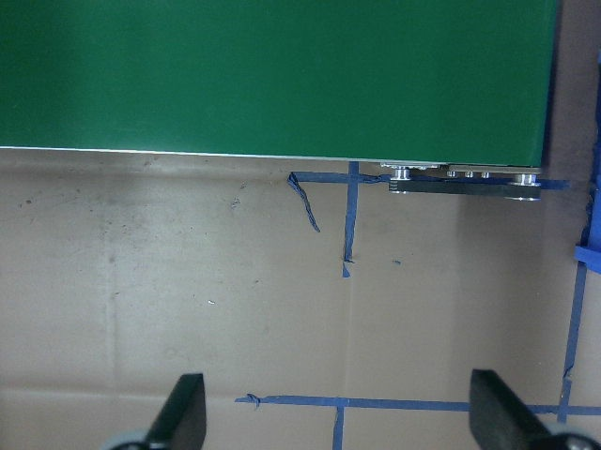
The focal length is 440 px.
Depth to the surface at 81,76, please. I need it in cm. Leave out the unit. 36.2
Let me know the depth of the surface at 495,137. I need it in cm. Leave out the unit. 36.2
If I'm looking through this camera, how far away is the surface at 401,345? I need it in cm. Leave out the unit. 46.1
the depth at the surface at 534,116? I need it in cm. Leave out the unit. 36.0
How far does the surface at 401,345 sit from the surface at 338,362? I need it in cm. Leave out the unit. 6.9
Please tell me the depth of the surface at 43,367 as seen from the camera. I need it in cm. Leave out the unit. 47.2
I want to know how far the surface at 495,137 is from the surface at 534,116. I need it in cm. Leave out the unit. 3.6
